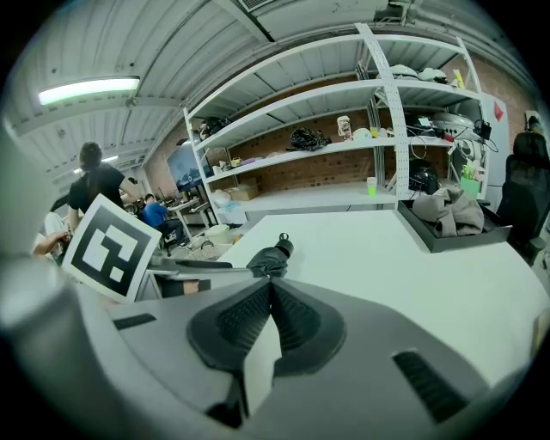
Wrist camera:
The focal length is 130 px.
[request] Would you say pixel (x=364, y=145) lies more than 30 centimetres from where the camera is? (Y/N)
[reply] Y
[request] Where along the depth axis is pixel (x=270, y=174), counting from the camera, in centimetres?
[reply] 177.7 centimetres
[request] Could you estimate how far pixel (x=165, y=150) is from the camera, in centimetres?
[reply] 253.9 centimetres
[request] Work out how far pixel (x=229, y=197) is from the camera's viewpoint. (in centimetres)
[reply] 161.9 centimetres
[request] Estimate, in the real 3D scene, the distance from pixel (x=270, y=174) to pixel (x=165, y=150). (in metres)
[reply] 3.052 metres
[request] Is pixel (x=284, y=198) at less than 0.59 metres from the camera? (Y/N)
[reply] N
